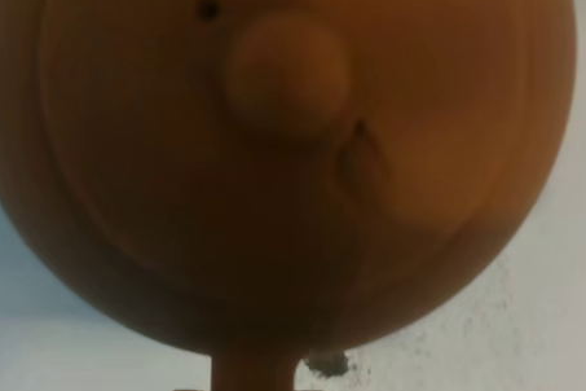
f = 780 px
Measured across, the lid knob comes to 1.5 centimetres.
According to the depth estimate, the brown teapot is 9.6 centimetres from the camera.
